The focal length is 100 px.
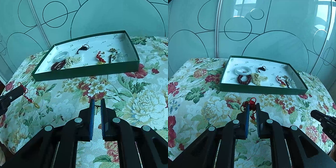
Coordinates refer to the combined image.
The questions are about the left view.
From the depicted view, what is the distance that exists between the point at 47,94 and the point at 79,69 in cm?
11.6

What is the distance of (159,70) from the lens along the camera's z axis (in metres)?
0.190

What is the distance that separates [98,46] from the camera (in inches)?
13.56

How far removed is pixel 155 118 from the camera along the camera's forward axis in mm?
130

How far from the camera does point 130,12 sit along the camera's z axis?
0.291 metres

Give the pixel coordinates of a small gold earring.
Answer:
(97, 108)

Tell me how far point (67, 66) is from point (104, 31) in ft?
0.846

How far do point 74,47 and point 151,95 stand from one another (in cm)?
35.4

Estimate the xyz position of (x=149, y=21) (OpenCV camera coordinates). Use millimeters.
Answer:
(287, -281, 288)

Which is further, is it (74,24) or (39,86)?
(74,24)

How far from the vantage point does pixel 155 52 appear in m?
0.232

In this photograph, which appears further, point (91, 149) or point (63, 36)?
point (63, 36)

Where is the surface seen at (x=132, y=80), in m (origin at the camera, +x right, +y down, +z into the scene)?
(0.111, -0.008, 0.201)

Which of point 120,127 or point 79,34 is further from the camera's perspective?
point 79,34

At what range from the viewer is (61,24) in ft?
1.353

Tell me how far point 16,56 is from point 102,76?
0.825 meters

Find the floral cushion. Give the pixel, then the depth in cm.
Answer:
(160, 94), 15.3 cm

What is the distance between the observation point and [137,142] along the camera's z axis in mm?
60

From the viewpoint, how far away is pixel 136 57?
213 mm
